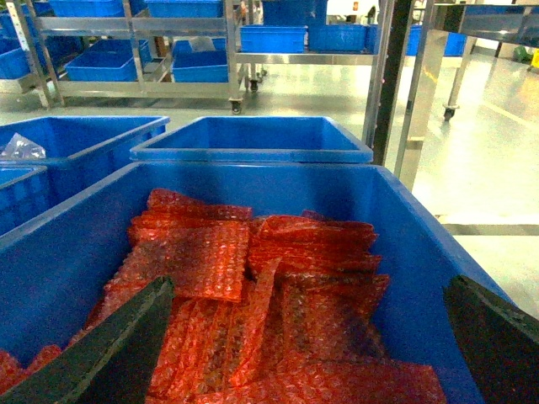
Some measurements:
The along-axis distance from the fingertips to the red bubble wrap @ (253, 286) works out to 17.9 cm.
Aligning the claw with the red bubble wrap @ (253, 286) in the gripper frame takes 3.5 cm to the left and 16.9 cm down.
